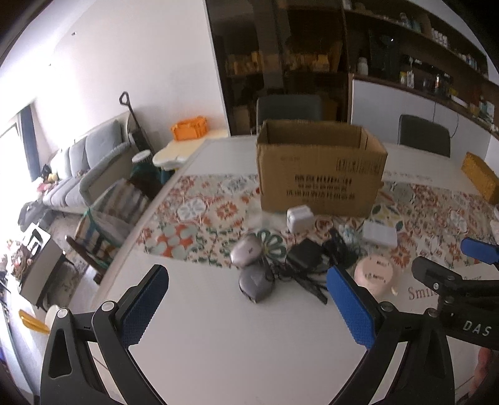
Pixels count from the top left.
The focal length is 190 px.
**Tell me which is smaller in real life, the open cardboard box at (321, 174) or the white cube charger at (299, 218).**
the white cube charger

**As seen in the frame, should the pink round gadget at (374, 273) be carried up or down to reach the open cardboard box at (321, 174)?**
up

**The white cube charger at (299, 218) is fixed in place; which horizontal direction should the white flat box at (379, 234) be shifted to reach it?**
left

**If the robot picked up the pink round gadget at (374, 273), would it need to carry it left or right to reach the white cube charger at (299, 218)?**
left

